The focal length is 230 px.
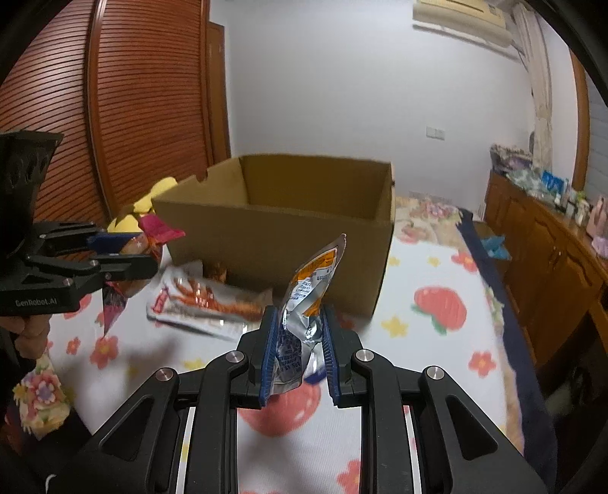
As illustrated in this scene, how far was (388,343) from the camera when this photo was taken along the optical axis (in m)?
0.218

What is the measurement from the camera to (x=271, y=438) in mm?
145

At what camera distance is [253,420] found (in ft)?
0.520

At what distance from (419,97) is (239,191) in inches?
72.11

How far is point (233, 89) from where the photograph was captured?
6.035 ft

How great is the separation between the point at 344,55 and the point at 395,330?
208.0 centimetres

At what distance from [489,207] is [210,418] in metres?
2.255

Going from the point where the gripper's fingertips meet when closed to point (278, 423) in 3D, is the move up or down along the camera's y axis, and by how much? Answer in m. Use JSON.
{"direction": "down", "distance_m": 0.107}

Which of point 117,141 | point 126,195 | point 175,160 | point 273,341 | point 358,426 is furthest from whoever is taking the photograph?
point 175,160

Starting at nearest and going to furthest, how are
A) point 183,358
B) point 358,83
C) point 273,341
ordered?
point 273,341 < point 183,358 < point 358,83

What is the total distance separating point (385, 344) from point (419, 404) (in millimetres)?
172

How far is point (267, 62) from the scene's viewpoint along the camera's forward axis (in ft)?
5.267

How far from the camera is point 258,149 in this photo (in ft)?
7.036

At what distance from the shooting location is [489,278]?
2.229 feet

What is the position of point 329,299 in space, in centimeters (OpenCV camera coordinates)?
(3.4, 5.2, 25.0)

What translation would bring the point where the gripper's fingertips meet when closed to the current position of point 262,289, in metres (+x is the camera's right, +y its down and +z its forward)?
(-0.044, 0.010, 0.152)

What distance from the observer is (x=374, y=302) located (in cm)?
23.0

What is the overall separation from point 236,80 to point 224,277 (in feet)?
7.588

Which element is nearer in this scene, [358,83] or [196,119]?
[196,119]

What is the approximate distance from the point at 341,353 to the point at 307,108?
6.992 feet

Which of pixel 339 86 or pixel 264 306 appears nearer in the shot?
pixel 264 306

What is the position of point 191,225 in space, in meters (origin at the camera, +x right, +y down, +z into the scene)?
(-0.128, -0.032, 0.261)

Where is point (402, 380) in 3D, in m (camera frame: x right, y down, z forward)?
(0.036, 0.045, 0.066)

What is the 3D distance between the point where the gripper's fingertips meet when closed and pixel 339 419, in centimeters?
11.3

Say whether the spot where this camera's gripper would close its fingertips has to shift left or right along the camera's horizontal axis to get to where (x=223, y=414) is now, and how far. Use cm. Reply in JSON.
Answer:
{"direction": "left", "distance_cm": 2.2}

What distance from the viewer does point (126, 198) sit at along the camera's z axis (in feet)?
2.520

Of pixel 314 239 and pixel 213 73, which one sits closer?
pixel 314 239
